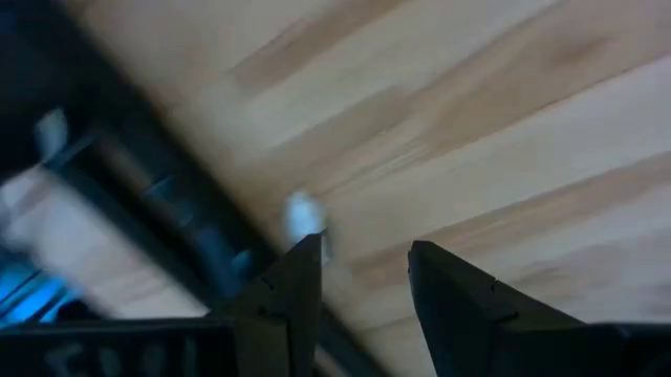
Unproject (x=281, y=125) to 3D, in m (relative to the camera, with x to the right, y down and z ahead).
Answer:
(-0.030, -0.035, 0.177)

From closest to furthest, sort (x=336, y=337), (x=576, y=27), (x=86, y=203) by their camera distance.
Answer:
(x=576, y=27) → (x=86, y=203) → (x=336, y=337)

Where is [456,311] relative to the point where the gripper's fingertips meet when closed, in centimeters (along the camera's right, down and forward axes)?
(1.6, 0.8, -3.4)

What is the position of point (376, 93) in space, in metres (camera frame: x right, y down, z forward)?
(0.018, -0.046, 0.160)

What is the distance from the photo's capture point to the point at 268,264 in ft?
0.70

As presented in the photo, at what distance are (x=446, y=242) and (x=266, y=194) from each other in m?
0.11

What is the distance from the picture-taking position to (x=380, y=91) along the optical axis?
0.16 metres

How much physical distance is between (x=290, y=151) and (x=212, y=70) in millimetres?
55

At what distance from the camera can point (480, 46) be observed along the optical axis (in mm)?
141

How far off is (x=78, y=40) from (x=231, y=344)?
0.19 metres

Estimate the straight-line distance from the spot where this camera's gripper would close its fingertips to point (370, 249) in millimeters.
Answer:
109

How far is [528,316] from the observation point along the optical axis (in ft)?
0.20

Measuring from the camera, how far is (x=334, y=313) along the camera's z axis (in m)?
0.26

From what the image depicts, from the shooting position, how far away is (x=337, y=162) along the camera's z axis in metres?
0.19

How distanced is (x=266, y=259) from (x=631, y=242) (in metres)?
0.21

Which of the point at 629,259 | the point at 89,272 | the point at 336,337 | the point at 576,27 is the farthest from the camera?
the point at 89,272

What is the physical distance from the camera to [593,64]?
0.14 meters

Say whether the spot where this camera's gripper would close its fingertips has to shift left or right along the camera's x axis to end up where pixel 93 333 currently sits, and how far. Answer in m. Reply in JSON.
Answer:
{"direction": "left", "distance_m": 0.035}

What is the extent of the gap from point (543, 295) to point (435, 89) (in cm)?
15.5

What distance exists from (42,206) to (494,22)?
30.2 cm

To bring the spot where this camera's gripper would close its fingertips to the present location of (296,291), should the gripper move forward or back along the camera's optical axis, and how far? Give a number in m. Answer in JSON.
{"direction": "back", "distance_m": 0.041}

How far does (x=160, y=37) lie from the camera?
15.9cm

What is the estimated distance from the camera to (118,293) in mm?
288

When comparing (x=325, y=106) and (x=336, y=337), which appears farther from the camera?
(x=336, y=337)

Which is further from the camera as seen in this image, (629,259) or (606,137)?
(629,259)

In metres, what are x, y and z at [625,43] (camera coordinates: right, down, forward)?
(0.113, -0.059, 0.132)

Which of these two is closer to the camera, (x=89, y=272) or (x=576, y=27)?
(x=576, y=27)
